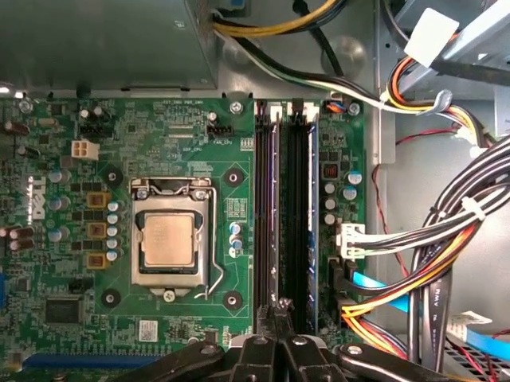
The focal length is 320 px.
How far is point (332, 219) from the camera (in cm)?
18.3
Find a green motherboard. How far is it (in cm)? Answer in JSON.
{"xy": [71, 263], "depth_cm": 19.5}
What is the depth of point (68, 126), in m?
0.197
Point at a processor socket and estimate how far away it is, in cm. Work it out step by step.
Position in the image: (170, 236)
Edges: (173, 178), (173, 289)
Apparent size = 289 - 178 = 111 px
Actual size ≈ 6.7 cm
Distance from the camera = focal length × actual size / apparent size = 320 × 6.7 / 111 = 19.3 cm
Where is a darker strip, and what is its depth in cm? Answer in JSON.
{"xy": [269, 214], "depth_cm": 18.5}
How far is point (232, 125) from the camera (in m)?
0.194
